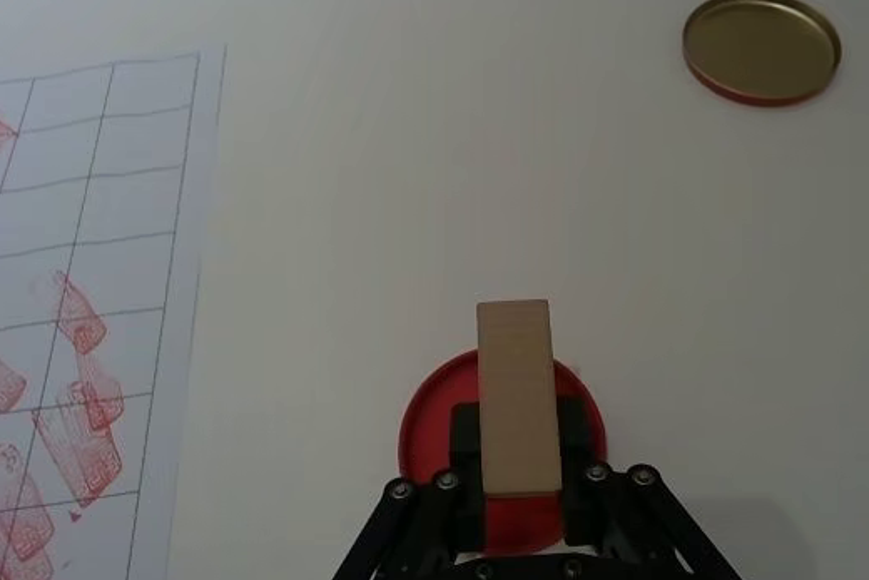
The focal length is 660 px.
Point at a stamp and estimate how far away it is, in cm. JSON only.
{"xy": [517, 395], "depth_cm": 15.9}
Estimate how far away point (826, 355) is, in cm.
22.7
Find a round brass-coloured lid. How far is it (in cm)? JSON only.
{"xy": [764, 49], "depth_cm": 29.2}
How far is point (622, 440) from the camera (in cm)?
21.6
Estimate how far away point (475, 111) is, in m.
0.286
